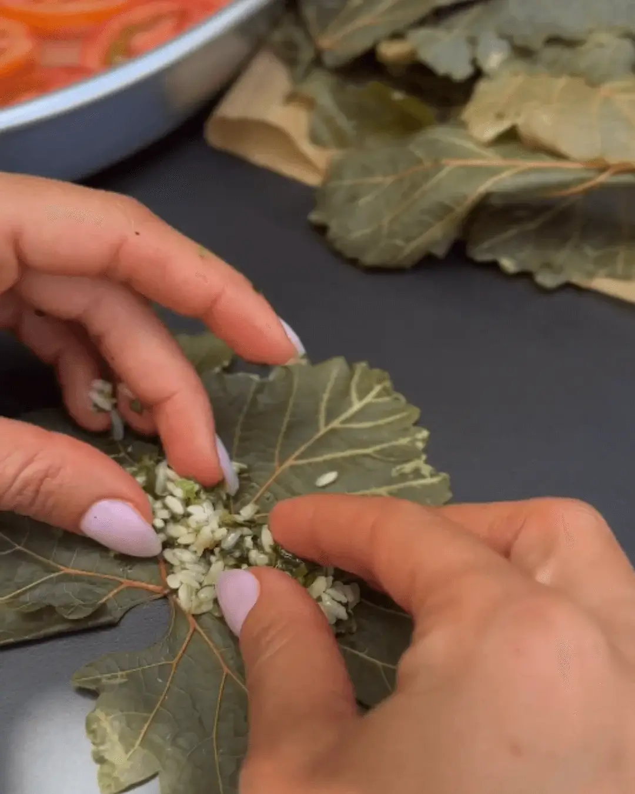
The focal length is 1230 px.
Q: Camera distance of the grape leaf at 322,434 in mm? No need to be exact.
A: 275 millimetres
